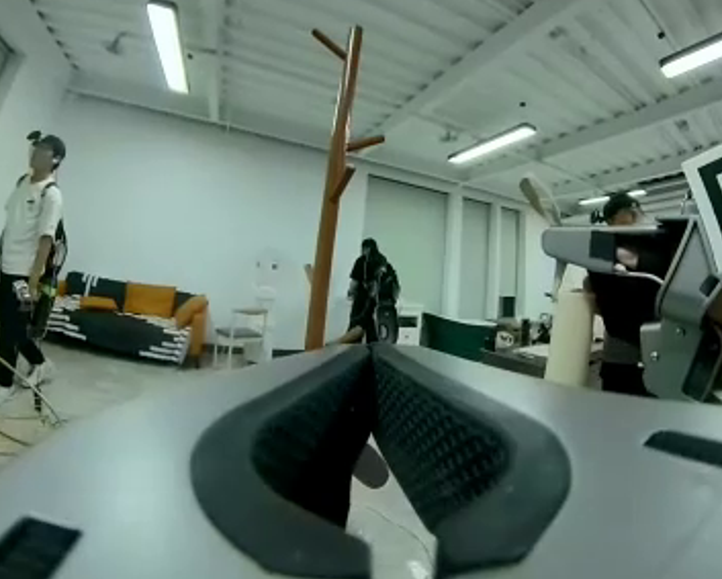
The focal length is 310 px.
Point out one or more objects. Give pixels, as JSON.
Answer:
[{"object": "cream shaft", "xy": [573, 334]}, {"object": "pole", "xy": [336, 187]}]

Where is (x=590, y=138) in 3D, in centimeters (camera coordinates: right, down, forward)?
(366.3, -216.7, 374.3)

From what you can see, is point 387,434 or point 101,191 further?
point 101,191

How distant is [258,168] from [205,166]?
2.921 feet

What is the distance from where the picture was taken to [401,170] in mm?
5892

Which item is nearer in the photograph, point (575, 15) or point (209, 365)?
point (575, 15)

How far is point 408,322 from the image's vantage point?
5875mm

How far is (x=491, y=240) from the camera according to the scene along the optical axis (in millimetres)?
6511

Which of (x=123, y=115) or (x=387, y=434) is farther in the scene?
(x=123, y=115)

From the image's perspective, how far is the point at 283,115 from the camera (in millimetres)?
4406

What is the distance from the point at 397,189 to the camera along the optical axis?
5.959 m

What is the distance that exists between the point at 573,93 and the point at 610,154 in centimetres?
229.9

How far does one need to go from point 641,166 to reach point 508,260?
3540 mm

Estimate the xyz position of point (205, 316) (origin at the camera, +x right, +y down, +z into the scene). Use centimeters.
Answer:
(-234.0, 48.4, 456.8)

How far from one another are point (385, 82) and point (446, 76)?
83.0 cm

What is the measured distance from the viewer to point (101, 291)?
4.066 meters

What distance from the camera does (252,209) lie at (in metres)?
4.844

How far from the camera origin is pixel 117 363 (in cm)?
347.8
